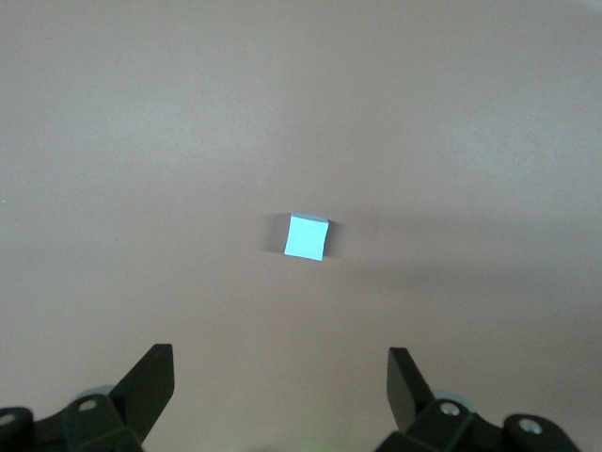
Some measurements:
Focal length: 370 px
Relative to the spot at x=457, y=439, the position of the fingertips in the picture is higher.
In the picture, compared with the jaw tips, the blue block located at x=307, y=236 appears higher.
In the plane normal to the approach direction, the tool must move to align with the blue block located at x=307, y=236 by 14 millimeters right and 17 millimeters up.
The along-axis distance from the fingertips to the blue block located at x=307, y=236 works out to 399 millimeters.
